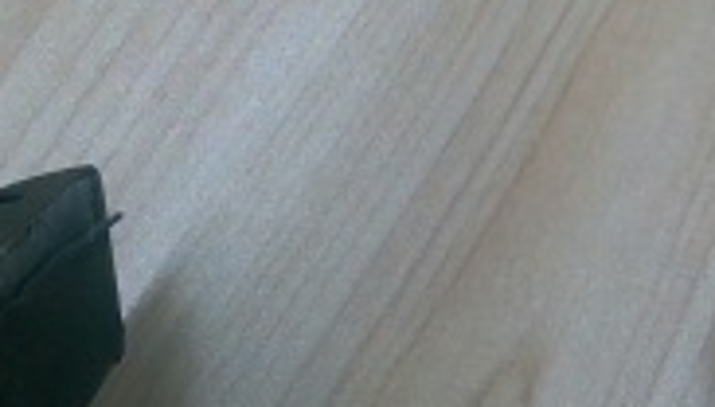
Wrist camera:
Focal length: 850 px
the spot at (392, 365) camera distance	98 mm.
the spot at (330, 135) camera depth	111 mm.
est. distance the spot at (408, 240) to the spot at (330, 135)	18 mm.
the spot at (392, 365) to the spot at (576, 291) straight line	24 mm.
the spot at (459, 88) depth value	113 mm.
